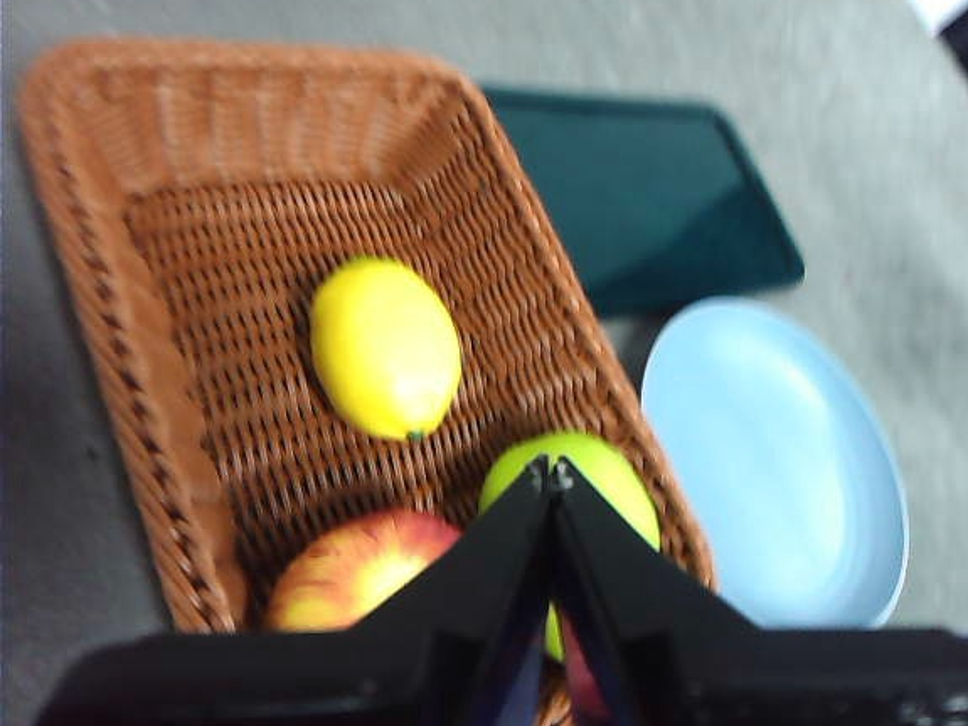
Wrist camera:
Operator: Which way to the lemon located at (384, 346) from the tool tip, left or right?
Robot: left
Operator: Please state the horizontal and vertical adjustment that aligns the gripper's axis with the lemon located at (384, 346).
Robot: Left 2.5 inches, down 1.4 inches
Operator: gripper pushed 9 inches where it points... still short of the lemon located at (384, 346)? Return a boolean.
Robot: False
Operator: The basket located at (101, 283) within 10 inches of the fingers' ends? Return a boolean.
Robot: True
